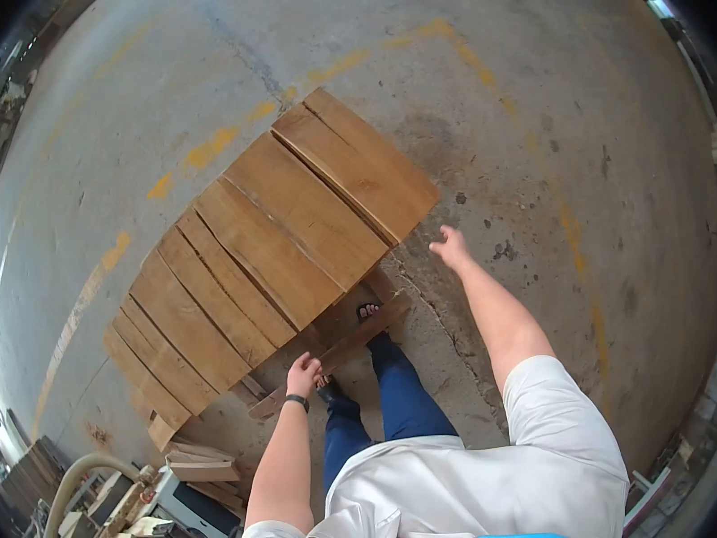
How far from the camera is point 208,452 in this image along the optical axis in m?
1.278

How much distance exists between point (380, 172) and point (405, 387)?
0.621m

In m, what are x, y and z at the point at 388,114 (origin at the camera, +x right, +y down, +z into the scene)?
(0.150, -0.770, 1.217)

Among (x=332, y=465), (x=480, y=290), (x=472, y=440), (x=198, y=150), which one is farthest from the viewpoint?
(x=472, y=440)

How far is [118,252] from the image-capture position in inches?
45.58

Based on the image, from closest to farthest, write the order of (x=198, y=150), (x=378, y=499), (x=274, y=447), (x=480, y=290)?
(x=378, y=499) → (x=274, y=447) → (x=480, y=290) → (x=198, y=150)

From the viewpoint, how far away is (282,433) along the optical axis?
427mm

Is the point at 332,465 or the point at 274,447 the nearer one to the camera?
the point at 274,447

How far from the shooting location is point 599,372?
1.593 m

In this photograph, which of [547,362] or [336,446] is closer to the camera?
[547,362]

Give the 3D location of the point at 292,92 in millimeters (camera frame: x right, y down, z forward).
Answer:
(-334, -919, 1190)

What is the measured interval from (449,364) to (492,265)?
0.566 meters

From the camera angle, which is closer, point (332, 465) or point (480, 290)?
point (480, 290)

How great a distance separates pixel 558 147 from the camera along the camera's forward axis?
1.355 meters

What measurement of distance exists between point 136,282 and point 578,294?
2.372 m

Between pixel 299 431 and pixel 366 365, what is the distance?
814mm

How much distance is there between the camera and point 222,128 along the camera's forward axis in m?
1.165

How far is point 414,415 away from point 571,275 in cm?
150.2

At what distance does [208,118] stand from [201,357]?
1200mm

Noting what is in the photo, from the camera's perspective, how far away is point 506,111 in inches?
50.96

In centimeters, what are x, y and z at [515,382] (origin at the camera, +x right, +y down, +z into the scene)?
(20.5, 14.5, 29.5)

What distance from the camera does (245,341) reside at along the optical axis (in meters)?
0.775

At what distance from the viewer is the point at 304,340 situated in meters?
1.242
